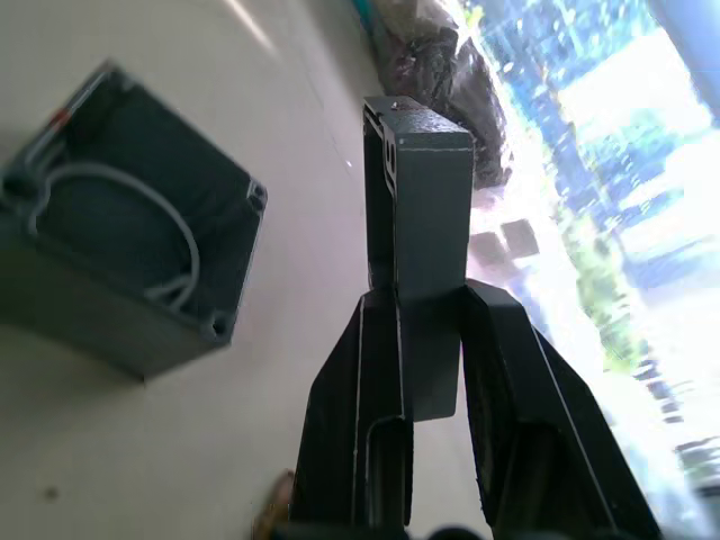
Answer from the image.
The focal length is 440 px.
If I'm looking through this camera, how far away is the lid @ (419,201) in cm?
8.5 centimeters.
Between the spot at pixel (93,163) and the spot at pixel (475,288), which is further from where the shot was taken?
The spot at pixel (93,163).
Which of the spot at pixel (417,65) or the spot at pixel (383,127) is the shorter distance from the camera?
The spot at pixel (383,127).
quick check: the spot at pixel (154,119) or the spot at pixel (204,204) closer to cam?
The spot at pixel (154,119).
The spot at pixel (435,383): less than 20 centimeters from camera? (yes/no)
Yes.
